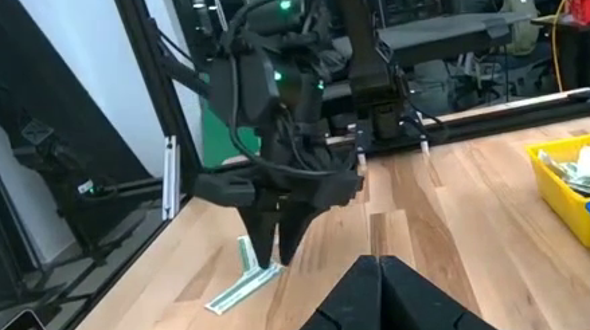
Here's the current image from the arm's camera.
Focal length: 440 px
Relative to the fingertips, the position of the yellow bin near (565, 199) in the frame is higher.
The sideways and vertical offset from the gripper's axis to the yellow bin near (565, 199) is 19.4 cm to the right and 8.5 cm down.
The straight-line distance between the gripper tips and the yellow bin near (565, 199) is 34.9 cm.
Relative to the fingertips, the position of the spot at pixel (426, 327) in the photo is lower.
